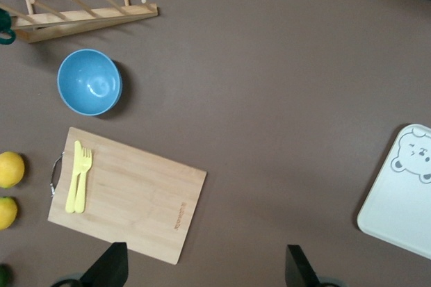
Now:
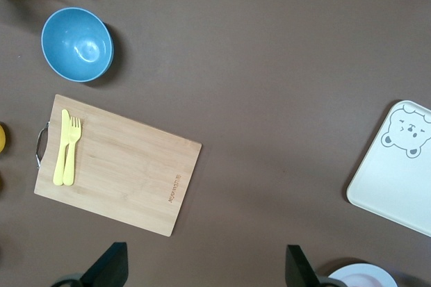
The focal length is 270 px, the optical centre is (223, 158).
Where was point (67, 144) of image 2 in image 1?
[79, 174]
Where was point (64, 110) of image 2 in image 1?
[76, 142]
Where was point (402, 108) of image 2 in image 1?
[411, 131]
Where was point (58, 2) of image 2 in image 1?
[74, 44]
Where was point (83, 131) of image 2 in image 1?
[94, 161]
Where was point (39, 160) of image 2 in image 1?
[54, 188]
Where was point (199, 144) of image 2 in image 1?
[204, 172]
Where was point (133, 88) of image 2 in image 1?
[141, 119]
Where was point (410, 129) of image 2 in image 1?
[422, 153]
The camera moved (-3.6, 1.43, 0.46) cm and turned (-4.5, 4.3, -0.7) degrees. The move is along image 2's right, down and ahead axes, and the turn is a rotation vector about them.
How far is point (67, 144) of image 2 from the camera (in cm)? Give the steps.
Same point in image 1: (79, 174)
Lens distortion: small
Without the rotation = (79, 174) rotated by (4.5, -4.3, 0.7) degrees = (52, 151)
Disparity in x = 52 - 67 = -15 px
Pixels from centre = 52 - 223 = -171 px
Depth = (focal length * move right - pixels from centre * move ahead) / disparity = (270 * (-3.6) - (-171) * 0.46) / (-15) = (-972 - (-78.66)) / (-15) = -893.34 / (-15) = 59.6 cm
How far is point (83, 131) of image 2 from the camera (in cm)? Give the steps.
Same point in image 1: (94, 161)
Lens distortion: small
Without the rotation = (94, 161) rotated by (4.5, -4.3, 0.7) degrees = (68, 138)
Disparity in x = 68 - 83 = -15 px
Pixels from centre = 68 - 223 = -155 px
Depth = (focal length * move right - pixels from centre * move ahead) / disparity = (270 * (-3.6) - (-155) * 0.46) / (-15) = (-972 - (-71.3)) / (-15) = -900.7 / (-15) = 60.0 cm
